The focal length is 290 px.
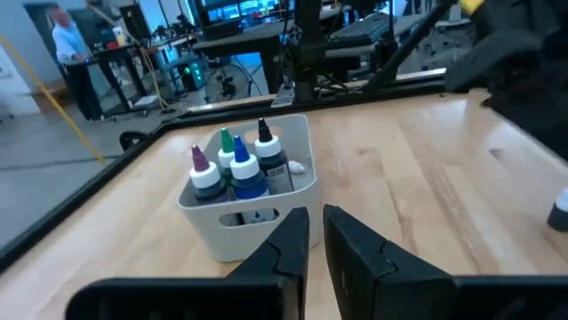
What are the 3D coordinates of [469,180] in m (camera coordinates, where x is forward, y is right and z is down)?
(0.349, 0.224, 0.020)

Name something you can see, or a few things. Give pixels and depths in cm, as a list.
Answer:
- thin slit (263, 216): 29.8 cm
- pale tray (232, 238): 28.6 cm

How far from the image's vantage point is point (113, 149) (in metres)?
3.14

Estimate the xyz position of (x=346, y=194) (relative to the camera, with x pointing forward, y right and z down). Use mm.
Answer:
(374, 79, 40)

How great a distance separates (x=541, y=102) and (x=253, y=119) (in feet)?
1.84

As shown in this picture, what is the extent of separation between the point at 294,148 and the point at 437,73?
467 millimetres

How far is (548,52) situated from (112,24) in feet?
15.44

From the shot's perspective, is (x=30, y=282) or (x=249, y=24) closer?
(x=30, y=282)

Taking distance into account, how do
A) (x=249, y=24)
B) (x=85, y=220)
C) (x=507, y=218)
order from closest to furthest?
(x=507, y=218) < (x=85, y=220) < (x=249, y=24)

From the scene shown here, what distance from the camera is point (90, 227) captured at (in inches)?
16.66

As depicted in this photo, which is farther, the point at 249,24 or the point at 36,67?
the point at 36,67

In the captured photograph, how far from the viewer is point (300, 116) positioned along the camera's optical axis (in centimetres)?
40.4

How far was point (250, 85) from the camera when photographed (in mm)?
3302

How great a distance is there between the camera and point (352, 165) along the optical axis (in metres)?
0.43

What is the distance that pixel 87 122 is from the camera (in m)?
4.42

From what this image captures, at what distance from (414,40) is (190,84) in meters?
4.32

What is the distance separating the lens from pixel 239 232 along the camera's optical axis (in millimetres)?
280

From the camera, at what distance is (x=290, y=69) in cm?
63.6
